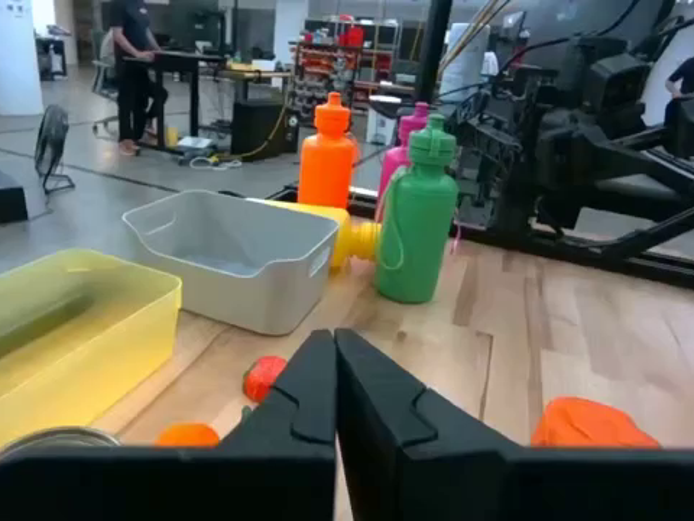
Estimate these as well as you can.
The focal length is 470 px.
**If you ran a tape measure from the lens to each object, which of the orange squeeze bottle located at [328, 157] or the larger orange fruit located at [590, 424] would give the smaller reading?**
the larger orange fruit

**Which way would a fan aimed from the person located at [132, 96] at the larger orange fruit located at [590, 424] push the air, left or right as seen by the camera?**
right

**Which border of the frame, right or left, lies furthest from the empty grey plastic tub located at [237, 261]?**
right

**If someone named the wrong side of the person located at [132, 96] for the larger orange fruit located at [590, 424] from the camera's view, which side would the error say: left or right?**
left

